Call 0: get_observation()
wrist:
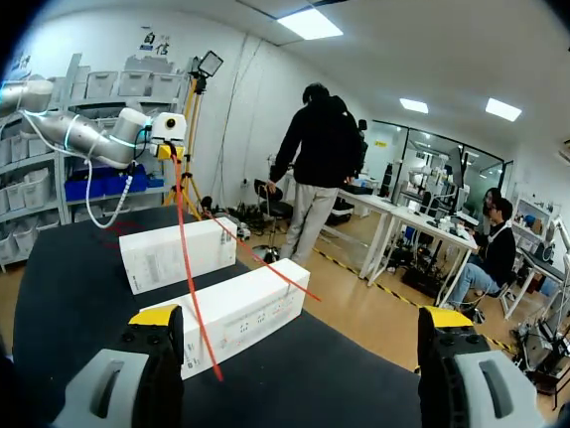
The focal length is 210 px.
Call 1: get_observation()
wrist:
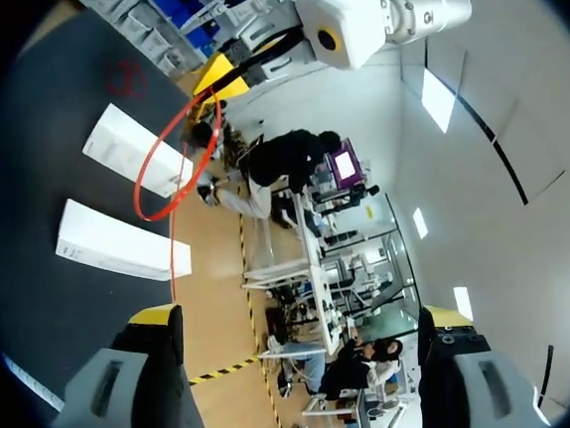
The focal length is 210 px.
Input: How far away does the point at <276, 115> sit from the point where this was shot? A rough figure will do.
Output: 2.7 m
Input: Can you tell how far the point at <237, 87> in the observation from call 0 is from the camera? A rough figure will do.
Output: 2.4 m
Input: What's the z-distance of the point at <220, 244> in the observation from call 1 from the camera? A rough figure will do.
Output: 1.9 m
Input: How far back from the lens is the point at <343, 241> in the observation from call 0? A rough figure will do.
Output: 2.6 m
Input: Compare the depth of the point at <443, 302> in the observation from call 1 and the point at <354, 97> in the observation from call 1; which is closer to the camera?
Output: the point at <354, 97> in the observation from call 1
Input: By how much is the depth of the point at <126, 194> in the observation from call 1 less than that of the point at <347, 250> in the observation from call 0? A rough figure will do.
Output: 2.0 m
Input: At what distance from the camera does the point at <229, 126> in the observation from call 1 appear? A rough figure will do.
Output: 2.6 m
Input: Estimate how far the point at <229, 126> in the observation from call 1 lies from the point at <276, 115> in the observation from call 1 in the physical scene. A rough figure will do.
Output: 0.7 m
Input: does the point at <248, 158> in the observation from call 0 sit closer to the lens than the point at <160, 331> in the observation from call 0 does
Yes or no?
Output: no
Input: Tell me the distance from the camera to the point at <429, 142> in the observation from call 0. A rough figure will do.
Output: 4.4 m
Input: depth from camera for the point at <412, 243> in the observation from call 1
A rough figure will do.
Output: 4.7 m
